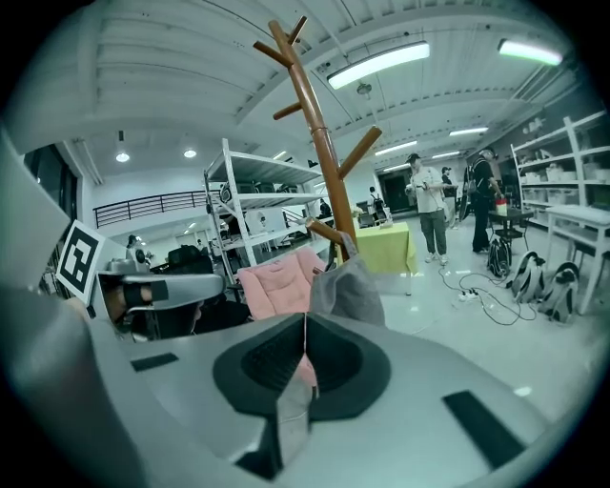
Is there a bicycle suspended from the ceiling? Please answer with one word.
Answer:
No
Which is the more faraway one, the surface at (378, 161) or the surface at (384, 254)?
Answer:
the surface at (378, 161)
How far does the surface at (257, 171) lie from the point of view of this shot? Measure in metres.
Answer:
~1.64m
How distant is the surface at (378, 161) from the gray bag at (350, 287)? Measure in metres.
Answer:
~5.42m
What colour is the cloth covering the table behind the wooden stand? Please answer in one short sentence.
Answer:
The cloth is yellow.
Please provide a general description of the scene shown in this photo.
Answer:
The photo shows a large, brightly lit indoor workspace with metal shelving, a table covered in a yellow cloth, and several people in the background. A brown wooden stand with peg-like branches rises near the centre, close to a pink seat. Backpacks and cables lie on the shiny floor to the right, and gray gripper hardware fills the foreground.
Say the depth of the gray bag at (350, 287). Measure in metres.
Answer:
~0.18m
